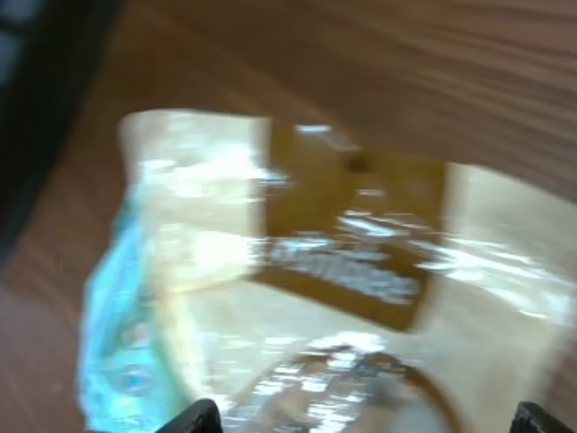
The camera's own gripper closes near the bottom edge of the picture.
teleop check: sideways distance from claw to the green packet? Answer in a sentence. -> Lining my fingers up with the green packet takes a sideways move of 8.8 cm to the left.
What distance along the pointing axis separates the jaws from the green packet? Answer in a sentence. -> In the gripper's forward direction, the gap from the tips to the green packet measures 8.1 cm.
